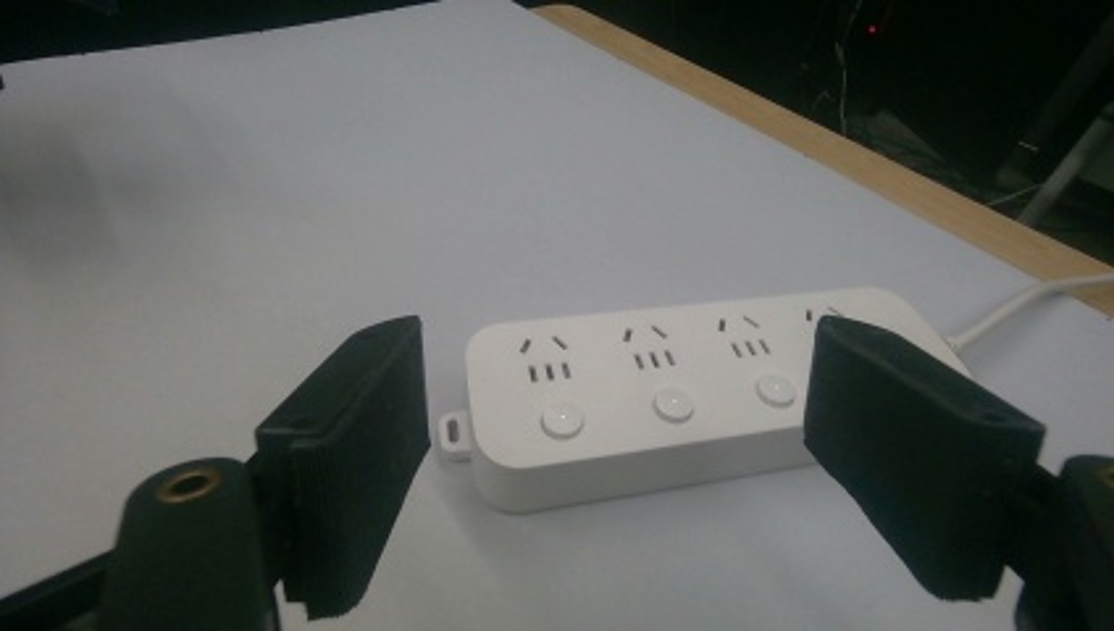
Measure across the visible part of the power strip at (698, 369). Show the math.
Physical size: about 7.3 cm
Opposite edges: (691, 305), (711, 480)
Apparent size = sqrt((711 - 691)^2 + (480 - 305)^2) = 176 px
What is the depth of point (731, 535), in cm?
21.0
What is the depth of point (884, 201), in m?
0.379
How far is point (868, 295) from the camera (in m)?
0.262
